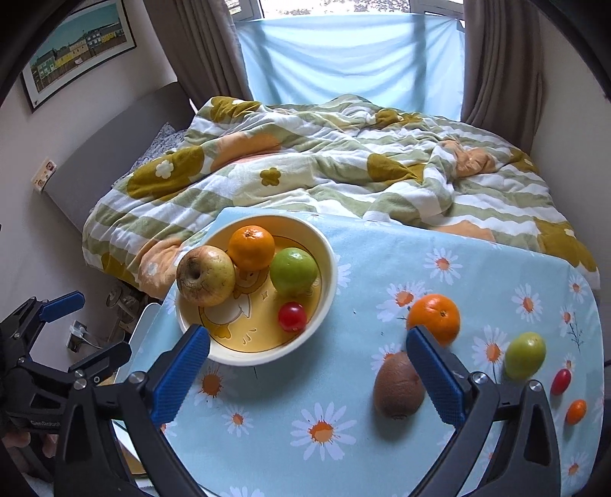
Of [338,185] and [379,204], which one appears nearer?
[379,204]

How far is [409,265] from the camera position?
0.274m

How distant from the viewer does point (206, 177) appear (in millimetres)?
761

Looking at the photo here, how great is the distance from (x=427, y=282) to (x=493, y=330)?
10.8cm

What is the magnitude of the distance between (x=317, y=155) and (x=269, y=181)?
0.182 m

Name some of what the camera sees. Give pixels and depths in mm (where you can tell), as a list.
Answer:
- small red tomato (560, 381)
- tabletop (344, 440): 176 mm
- blue daisy cloth (382, 245): 298 mm

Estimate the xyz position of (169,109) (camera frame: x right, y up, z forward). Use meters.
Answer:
(-0.842, 0.939, 1.044)

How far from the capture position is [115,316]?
95.1 cm

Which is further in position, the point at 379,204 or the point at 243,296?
the point at 379,204

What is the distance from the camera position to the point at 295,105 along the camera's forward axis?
111.5cm

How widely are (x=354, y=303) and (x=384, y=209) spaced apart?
0.288 m

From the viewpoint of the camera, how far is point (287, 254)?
24.1cm

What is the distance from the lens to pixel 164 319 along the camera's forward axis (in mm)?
280

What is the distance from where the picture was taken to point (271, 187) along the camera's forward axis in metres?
0.686

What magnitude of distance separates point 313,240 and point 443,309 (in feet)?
0.552

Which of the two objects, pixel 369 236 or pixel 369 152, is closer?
pixel 369 236

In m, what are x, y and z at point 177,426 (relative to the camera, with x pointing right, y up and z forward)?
(-0.152, -0.196, 0.197)

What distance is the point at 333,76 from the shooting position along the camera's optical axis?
106.1 cm
